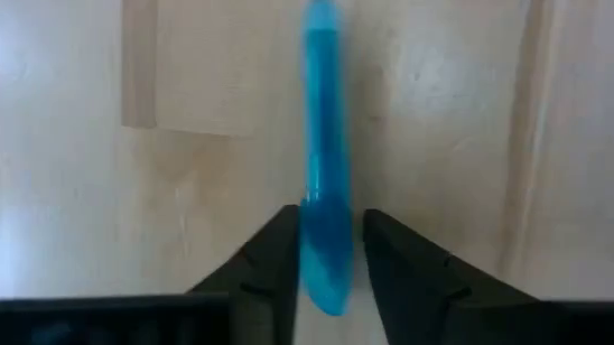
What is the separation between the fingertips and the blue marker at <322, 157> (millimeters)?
29 millimeters
